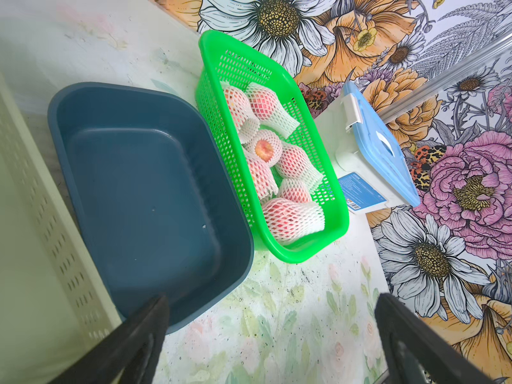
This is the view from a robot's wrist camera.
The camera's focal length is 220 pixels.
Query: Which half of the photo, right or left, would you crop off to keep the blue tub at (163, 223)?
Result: right
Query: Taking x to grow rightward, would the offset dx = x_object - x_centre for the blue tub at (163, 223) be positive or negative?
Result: negative
